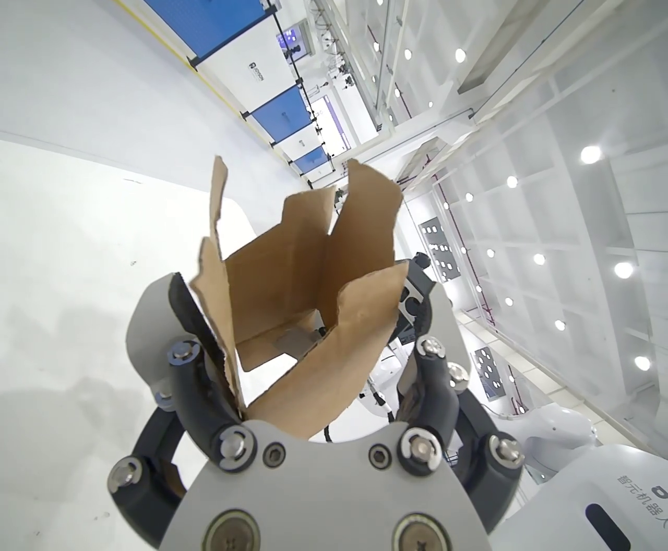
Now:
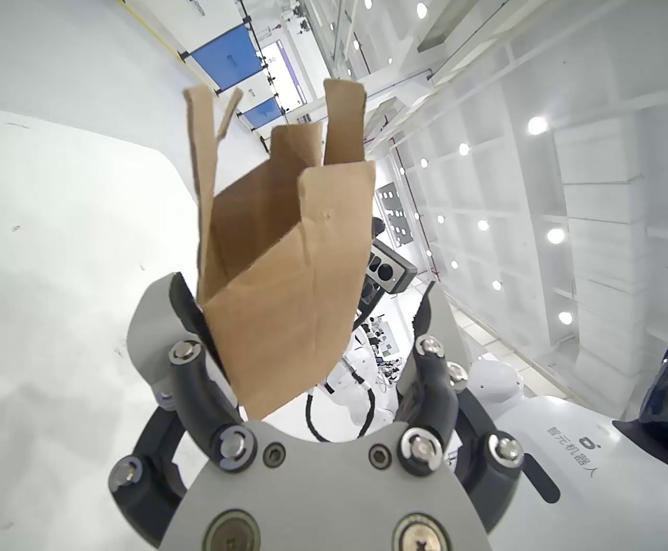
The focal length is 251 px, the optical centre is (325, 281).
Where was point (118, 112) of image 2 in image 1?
[191, 165]
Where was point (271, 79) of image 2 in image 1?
[319, 130]
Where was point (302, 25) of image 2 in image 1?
[347, 80]
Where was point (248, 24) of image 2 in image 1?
[300, 84]
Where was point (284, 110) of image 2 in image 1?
[330, 156]
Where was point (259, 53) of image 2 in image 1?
[308, 108]
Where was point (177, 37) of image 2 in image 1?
[239, 99]
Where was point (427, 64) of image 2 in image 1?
[468, 104]
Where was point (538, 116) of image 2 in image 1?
[591, 145]
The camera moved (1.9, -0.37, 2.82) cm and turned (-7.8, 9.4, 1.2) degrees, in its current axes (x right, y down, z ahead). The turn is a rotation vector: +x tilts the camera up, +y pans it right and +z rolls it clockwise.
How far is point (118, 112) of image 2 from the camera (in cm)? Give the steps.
Match in image 1: (191, 165)
Lens distortion: too large to triangulate
Estimated depth ~ 156.1 cm
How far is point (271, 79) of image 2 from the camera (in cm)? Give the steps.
Match in image 1: (319, 130)
Lens distortion: too large to triangulate
Estimated depth ~ 466.2 cm
